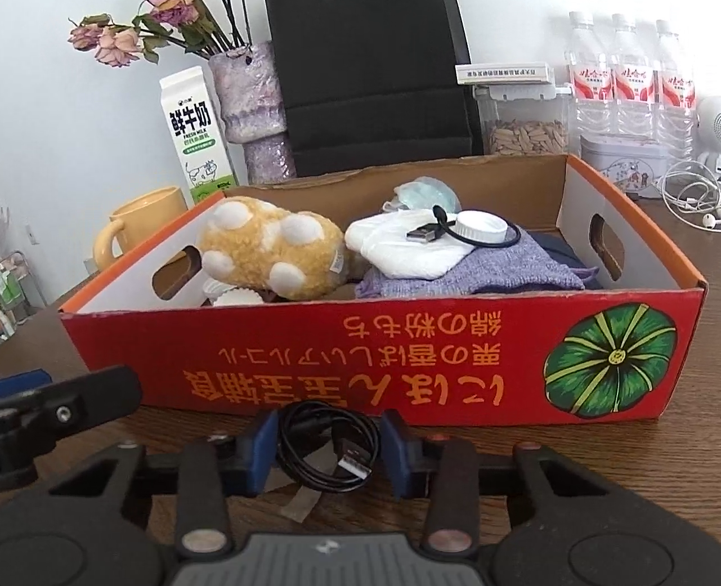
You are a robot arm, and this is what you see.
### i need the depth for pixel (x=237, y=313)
166 mm

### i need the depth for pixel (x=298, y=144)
572 mm

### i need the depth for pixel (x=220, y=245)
251 mm

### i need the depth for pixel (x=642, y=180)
388 mm

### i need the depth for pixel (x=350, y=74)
491 mm

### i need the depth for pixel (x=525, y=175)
324 mm

